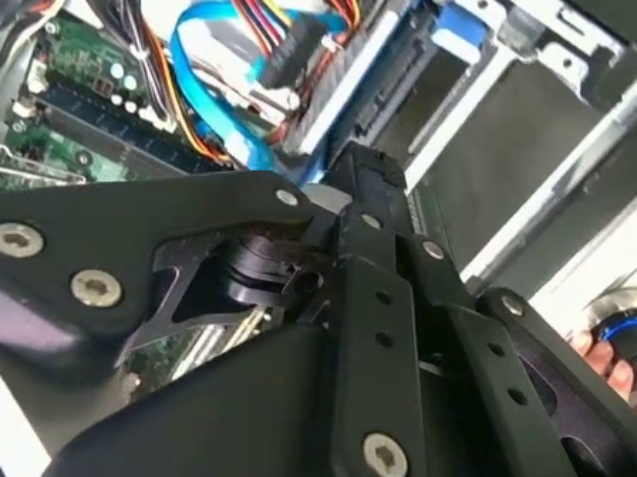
* **the round knob at (632, 332) camera range:** 41.9 cm
* **the spot at (155, 132) camera range:** 34.5 cm
* **the spot at (629, 269) camera range:** 42.9 cm
